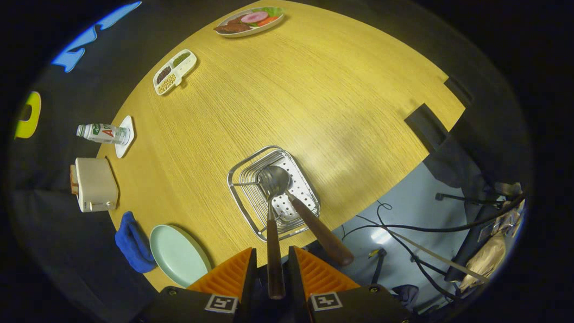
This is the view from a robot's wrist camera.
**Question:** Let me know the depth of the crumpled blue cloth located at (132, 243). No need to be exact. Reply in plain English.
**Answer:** The distance between the lens and the crumpled blue cloth located at (132, 243) is 29 cm.

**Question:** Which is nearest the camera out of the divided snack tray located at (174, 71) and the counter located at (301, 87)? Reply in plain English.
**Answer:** Between the divided snack tray located at (174, 71) and the counter located at (301, 87), the one closer to the camera is the counter.

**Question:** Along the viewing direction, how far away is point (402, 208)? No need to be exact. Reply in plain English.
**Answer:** Along the camera's viewing axis, point (402, 208) is 88 cm out.

